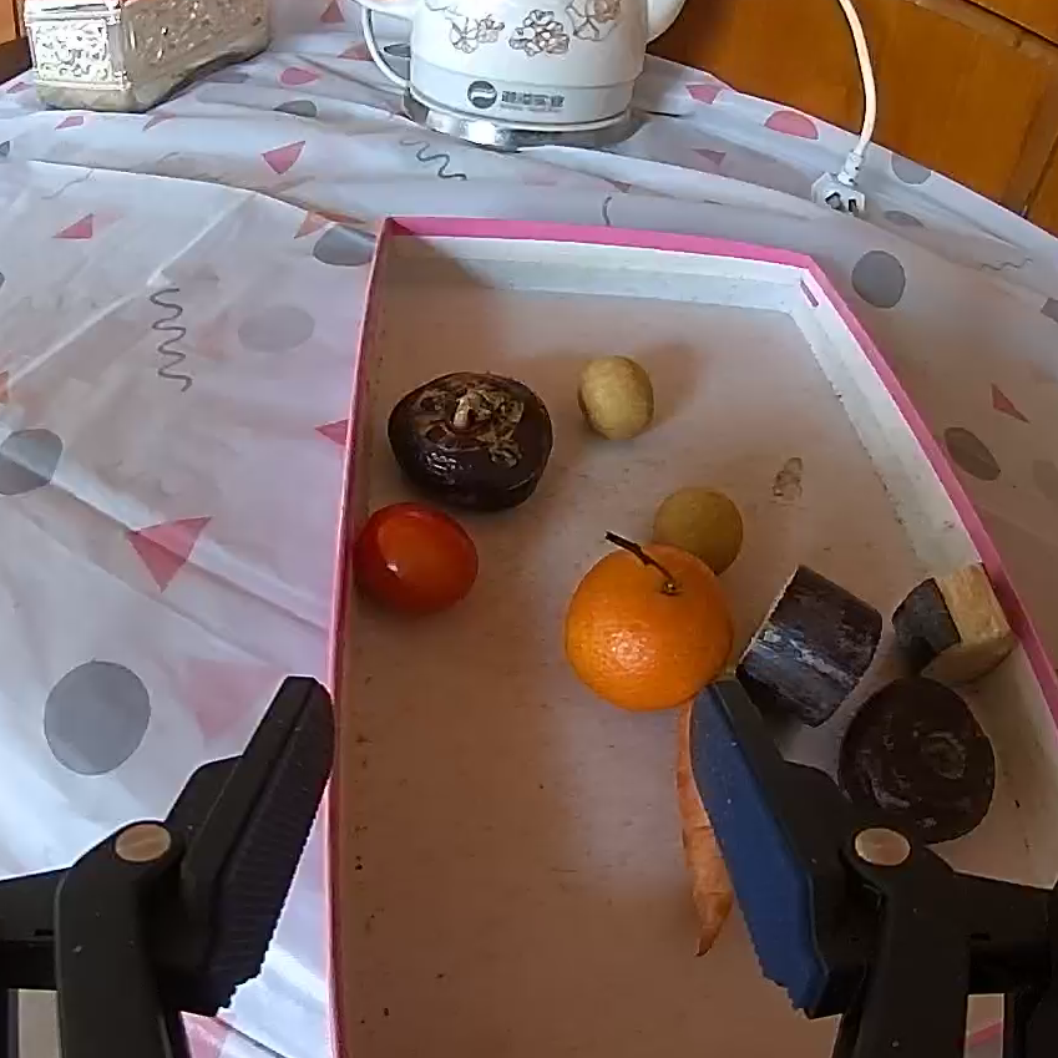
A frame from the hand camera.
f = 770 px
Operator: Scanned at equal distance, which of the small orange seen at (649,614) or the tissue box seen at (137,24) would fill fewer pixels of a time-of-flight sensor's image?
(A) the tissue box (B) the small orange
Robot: (B) the small orange
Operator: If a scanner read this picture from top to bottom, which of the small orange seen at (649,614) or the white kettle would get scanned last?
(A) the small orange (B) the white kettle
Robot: (A) the small orange
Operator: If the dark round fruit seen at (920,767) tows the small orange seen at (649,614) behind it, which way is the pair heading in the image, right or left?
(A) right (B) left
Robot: (A) right
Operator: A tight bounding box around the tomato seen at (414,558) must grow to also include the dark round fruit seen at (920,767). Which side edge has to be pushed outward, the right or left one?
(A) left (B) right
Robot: (B) right
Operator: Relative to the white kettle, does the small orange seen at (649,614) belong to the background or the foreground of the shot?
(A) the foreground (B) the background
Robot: (A) the foreground
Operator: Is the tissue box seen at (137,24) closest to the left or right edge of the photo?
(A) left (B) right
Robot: (A) left
